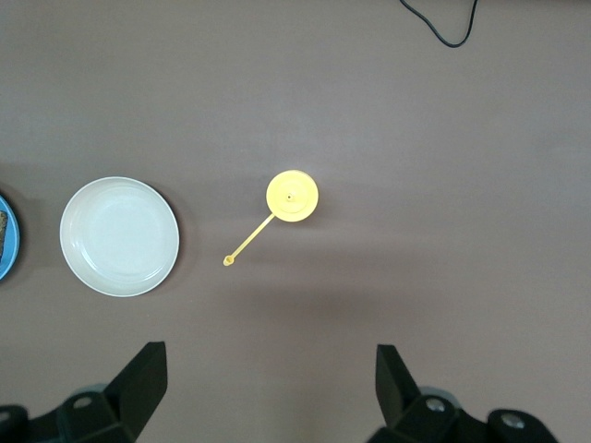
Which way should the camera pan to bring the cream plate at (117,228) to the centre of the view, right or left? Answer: left
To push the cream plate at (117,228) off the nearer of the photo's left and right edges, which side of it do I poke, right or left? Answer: right
